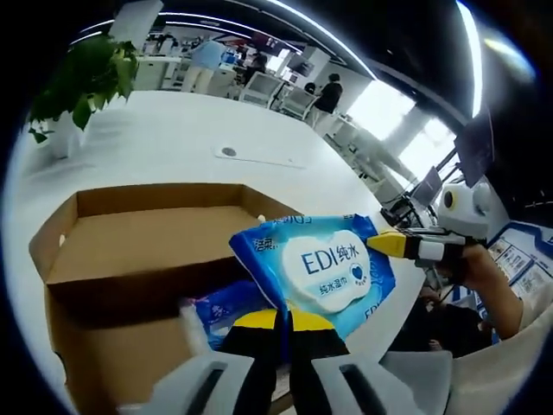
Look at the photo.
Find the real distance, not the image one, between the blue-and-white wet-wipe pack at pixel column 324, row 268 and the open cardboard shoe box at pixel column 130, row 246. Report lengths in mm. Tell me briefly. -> ~194 mm
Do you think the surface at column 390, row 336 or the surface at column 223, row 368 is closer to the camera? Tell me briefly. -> The surface at column 223, row 368 is in front.
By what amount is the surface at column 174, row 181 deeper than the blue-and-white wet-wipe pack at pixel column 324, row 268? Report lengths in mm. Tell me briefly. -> 152 mm behind.
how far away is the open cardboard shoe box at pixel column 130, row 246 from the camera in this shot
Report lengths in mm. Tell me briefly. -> 138 mm or so.
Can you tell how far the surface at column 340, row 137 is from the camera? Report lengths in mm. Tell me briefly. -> Close to 4077 mm.
